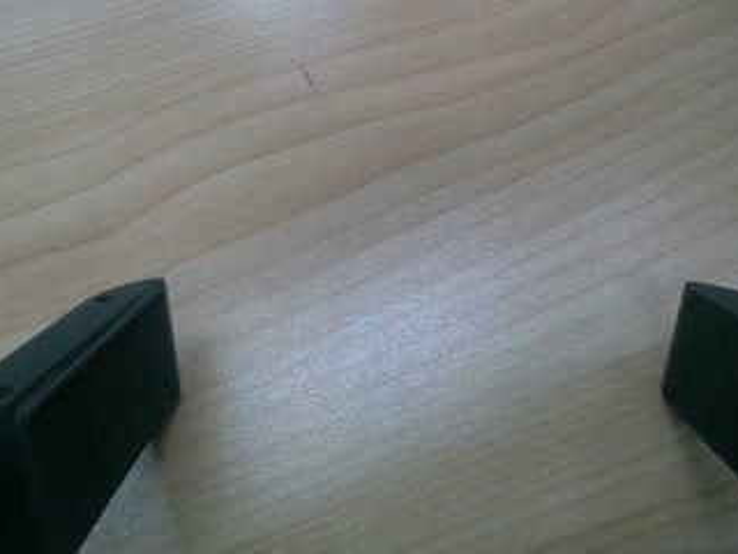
How far off is the surface at (x=407, y=100) from whoever took this picture?
A. 0.074 meters
B. 0.238 meters
C. 0.133 meters
D. 0.428 meters
C

If I'm looking through this camera, how far away is the surface at (x=736, y=347)?
A. 0.072 meters
B. 0.126 meters
A

depth from camera for the surface at (x=727, y=497)
A. 0.093 meters
B. 0.050 meters
A

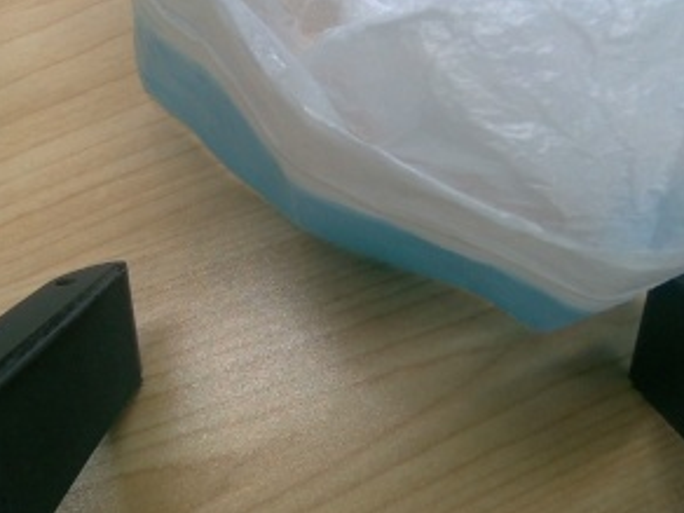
How far off is the surface at (x=399, y=352) from whoever took this picture?
A. 0.111 meters
B. 0.028 meters
C. 0.055 meters
A

If I'm looking through this camera, how far away is the surface at (x=336, y=261)?
A. 0.117 meters
B. 0.194 meters
A

depth from camera for the surface at (x=66, y=139)
A. 0.132 meters
B. 0.200 meters
C. 0.087 meters
A

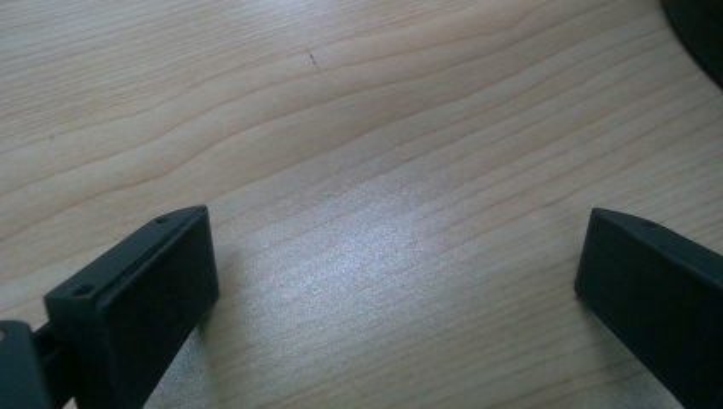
How far off is the surface at (x=619, y=132) from whoever took this picture?
A. 0.123 meters
B. 0.064 meters
C. 0.033 meters
A

If I'm looking through this camera, how far away is the surface at (x=553, y=21)?
A. 0.411 meters
B. 0.143 meters
C. 0.085 meters
D. 0.243 meters
B

depth from camera for the surface at (x=154, y=244)
A. 0.104 meters
B. 0.155 meters
C. 0.069 meters
C

